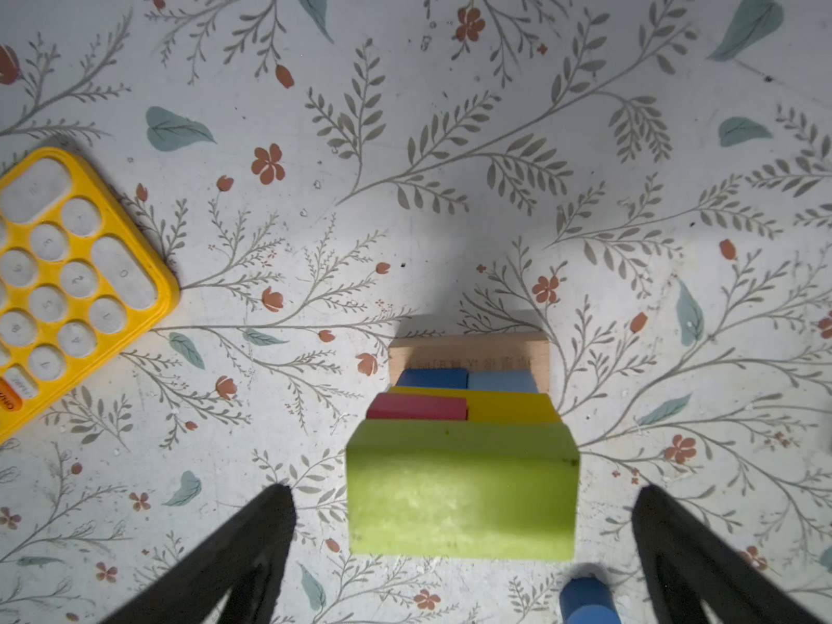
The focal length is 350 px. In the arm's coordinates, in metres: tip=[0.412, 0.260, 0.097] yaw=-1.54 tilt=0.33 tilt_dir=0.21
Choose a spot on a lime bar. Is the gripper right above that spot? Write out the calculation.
Lime bar: pixel (462, 486)
Going straight down, the gripper lands at: (461, 503)
Error right in the image ≈ 0.001 m
Error up in the image ≈ 0.008 m
Image right, in the arm's axes = (cos(yaw), sin(yaw)) = (cos(-1.54), sin(-1.54)) = (0.031, -1.000)
Image up, in the arm's axes = (-sin(yaw), cos(yaw)) = (1.000, 0.031)
Move = error right × image right + error up × image up = 0.001 × (0.031, -1.000) + 0.008 × (1.000, 0.031) = (0.008, -0.001) m
Goal = tip + move = (0.412, 0.260) + (0.008, -0.001) = (0.420, 0.259) m
Distance to move = √(0.008² + (-0.001)²) = 0.008 m
Lined up (within 0.02 m)? 0.008 < 0.02, so yes
